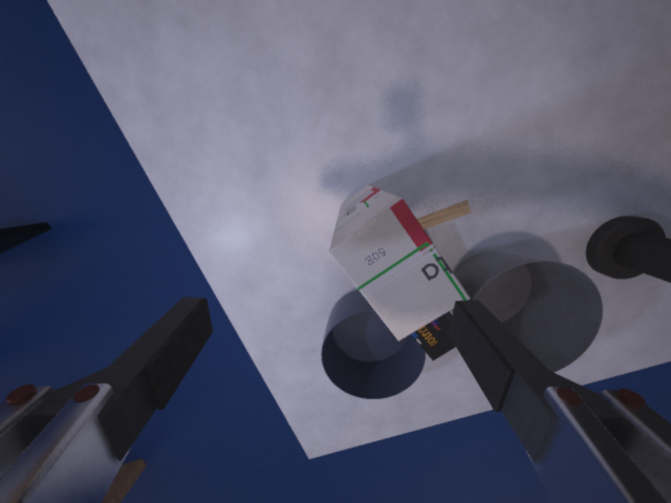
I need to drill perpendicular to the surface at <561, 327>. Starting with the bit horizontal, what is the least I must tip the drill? About 9 deg
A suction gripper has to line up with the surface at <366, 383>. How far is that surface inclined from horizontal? About 88 deg
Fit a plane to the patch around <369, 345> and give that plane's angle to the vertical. About 90 deg
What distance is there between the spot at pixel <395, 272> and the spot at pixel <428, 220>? About 27.0 cm
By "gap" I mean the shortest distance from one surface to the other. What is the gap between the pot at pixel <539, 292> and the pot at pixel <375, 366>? About 4.8 cm
